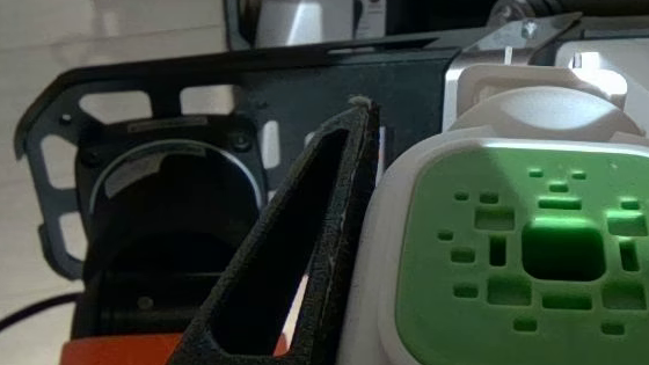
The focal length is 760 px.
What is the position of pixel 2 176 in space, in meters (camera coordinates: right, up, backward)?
(-0.478, 0.010, -1.265)

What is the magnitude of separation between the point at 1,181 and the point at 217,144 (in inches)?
37.53

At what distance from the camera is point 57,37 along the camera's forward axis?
1131mm

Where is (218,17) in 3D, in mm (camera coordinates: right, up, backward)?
(-145, 236, -1124)

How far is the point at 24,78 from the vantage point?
3.826ft

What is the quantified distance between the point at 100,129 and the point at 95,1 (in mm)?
726

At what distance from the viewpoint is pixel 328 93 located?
1.449 feet

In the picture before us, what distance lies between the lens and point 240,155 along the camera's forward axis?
1.365ft

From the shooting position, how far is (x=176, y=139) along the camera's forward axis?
41.7cm

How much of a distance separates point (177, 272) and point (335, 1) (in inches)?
20.08

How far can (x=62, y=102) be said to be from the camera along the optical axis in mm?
432

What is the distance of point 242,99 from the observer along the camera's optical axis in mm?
434

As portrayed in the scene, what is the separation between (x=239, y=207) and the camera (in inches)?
15.69

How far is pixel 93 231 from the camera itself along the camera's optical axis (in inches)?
16.16

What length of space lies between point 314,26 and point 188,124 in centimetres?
45.4

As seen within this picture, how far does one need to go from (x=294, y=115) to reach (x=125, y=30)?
0.752 m

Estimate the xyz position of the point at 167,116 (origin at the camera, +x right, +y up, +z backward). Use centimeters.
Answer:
(-8.2, 3.6, -43.5)
